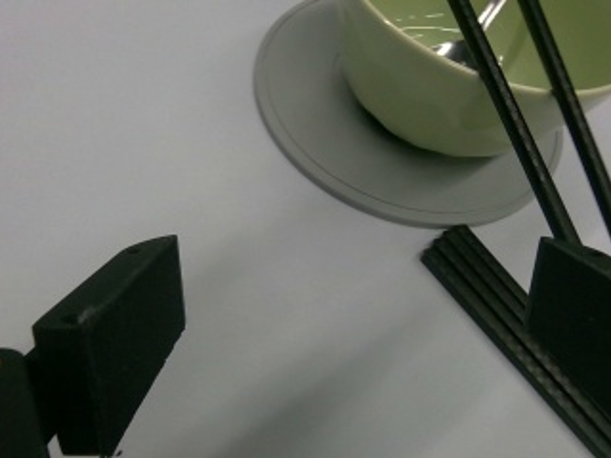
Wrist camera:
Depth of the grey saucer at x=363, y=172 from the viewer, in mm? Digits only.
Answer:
179
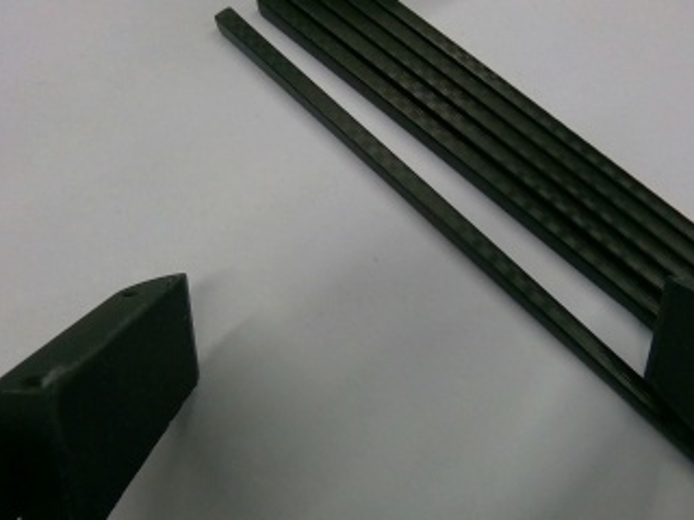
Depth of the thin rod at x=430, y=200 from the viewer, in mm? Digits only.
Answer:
112
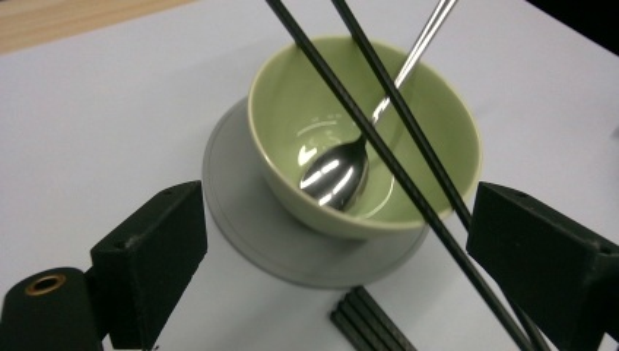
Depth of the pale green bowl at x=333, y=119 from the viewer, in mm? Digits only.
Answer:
217
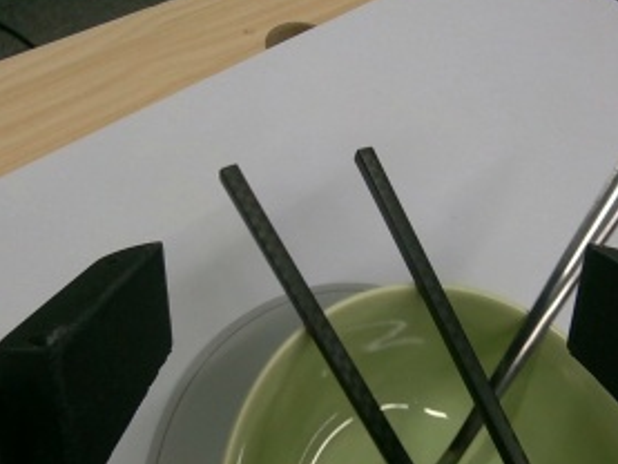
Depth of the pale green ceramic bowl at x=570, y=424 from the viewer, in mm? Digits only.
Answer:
152
